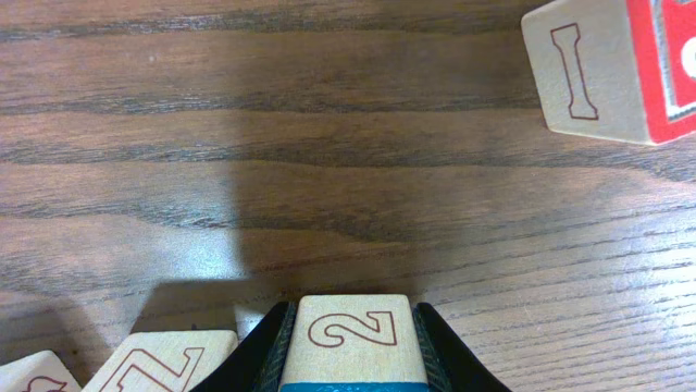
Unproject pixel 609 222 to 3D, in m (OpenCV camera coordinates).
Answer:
(0.073, 0.007, 0.098)

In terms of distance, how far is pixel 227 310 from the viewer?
3.82 inches

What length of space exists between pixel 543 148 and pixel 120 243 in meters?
0.11

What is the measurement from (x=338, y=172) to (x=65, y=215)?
6.9cm

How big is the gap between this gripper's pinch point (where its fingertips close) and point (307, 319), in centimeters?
1.5

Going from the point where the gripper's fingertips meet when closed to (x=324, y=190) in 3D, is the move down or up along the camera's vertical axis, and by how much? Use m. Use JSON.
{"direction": "up", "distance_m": 0.035}

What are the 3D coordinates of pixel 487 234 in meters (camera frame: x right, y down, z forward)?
(0.037, 0.010, 0.096)

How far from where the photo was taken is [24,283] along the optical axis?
0.298ft

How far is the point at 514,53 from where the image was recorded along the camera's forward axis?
0.277 ft

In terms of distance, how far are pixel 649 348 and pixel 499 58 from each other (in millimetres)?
104

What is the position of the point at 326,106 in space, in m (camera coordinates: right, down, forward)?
(-0.006, -0.022, 0.085)

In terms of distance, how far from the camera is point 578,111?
77 millimetres

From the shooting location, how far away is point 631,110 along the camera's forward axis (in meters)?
0.06

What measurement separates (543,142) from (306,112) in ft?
0.20

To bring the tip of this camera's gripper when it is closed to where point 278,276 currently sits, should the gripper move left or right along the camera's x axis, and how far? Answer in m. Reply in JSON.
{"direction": "left", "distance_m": 0.018}

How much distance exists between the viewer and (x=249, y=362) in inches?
2.47

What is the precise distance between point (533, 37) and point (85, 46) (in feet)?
0.33

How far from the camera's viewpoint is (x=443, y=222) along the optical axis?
9.5 centimetres

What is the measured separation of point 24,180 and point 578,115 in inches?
5.10

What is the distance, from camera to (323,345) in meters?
0.08

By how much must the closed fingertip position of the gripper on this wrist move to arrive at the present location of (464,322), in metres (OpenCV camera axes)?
(0.035, 0.003, 0.008)

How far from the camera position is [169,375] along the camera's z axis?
0.271 feet
